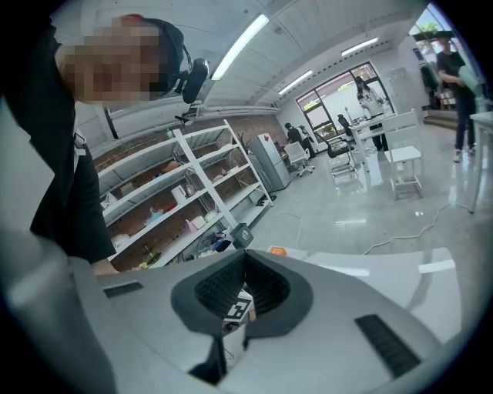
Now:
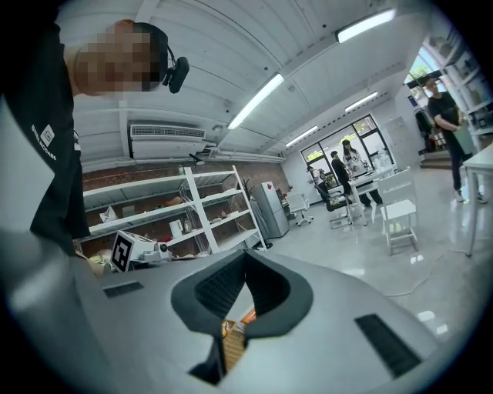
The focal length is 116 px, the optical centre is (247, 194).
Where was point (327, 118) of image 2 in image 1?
[322, 63]
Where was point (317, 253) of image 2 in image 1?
[322, 199]
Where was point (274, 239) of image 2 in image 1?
[278, 191]
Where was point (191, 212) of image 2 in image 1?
[190, 175]
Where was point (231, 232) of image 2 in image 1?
[234, 189]
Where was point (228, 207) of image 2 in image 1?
[227, 165]
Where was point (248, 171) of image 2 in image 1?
[241, 125]
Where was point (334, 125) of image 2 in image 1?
[330, 70]
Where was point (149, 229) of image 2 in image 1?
[153, 202]
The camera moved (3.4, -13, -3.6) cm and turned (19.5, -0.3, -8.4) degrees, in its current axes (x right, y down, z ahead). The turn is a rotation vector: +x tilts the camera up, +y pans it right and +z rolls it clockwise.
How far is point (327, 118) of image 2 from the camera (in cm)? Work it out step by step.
Match in image 1: (322, 63)
Lens distortion: too large to triangulate
Depth ≈ 317.8 cm
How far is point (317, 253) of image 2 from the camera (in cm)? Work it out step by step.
Match in image 1: (322, 199)
Lens distortion: too large to triangulate
Depth ≈ 150.9 cm
